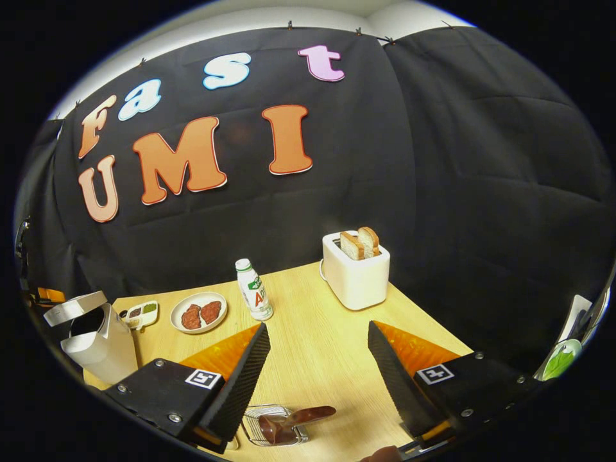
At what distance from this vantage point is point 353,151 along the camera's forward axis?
0.731 m

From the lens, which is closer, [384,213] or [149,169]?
[149,169]

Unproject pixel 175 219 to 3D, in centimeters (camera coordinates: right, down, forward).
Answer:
(-50.0, -5.4, 65.8)

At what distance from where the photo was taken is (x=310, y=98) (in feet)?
2.044

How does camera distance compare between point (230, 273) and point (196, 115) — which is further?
point (230, 273)

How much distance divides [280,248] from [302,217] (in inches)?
6.49

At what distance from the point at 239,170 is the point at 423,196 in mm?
731

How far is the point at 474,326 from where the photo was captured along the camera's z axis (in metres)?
0.526

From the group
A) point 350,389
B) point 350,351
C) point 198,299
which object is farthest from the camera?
point 198,299

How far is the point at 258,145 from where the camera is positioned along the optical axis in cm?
64.9

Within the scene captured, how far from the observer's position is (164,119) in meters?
0.515

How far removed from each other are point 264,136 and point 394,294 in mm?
706

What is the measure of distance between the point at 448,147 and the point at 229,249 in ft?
3.074

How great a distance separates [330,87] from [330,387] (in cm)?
103.0

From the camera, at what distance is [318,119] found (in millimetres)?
660

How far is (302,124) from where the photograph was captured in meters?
0.655

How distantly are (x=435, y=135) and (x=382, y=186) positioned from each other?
34.2 centimetres

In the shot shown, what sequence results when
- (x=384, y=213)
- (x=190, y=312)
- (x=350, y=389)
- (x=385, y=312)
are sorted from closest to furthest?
(x=350, y=389), (x=385, y=312), (x=190, y=312), (x=384, y=213)

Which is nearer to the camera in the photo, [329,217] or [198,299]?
[198,299]

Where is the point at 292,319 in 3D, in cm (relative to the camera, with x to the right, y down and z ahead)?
(-4.2, 25.9, 48.3)

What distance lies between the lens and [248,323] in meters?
0.487

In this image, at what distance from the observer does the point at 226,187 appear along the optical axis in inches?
26.47

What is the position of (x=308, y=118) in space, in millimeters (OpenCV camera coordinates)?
(0, -470, 651)
